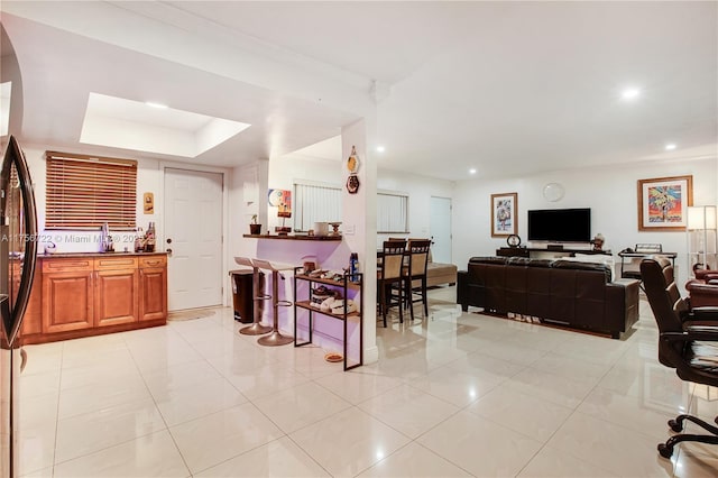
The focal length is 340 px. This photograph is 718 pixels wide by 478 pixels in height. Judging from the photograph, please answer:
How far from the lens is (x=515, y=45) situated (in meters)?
2.43

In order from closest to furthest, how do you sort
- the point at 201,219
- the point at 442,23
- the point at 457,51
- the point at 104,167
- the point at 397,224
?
the point at 442,23 → the point at 457,51 → the point at 104,167 → the point at 201,219 → the point at 397,224

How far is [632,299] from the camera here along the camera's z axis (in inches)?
153

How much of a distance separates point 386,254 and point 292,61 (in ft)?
7.74

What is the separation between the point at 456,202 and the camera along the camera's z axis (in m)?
8.92

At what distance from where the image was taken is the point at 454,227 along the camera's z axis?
8.93 metres

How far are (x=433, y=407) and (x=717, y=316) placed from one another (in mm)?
1719

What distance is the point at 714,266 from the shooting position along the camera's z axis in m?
5.62

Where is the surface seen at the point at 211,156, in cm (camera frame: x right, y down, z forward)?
(-200, -112, 461)

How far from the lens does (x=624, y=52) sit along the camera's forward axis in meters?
2.52

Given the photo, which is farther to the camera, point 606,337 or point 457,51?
point 606,337

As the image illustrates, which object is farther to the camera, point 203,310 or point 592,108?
point 203,310

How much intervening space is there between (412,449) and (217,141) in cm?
373

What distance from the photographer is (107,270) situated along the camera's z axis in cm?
389

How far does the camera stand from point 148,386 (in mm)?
2604

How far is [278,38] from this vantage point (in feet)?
7.48

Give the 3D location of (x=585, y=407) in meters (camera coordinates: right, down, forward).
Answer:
(1.50, 1.12, 2.27)

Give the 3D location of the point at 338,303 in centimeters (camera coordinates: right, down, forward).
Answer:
(-19, 58, 306)

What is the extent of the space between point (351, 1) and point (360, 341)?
250 cm

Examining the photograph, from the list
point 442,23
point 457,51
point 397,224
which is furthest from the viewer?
point 397,224

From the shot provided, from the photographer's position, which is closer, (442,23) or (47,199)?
(442,23)

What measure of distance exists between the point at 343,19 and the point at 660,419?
315cm

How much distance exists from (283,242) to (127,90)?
2.22 metres
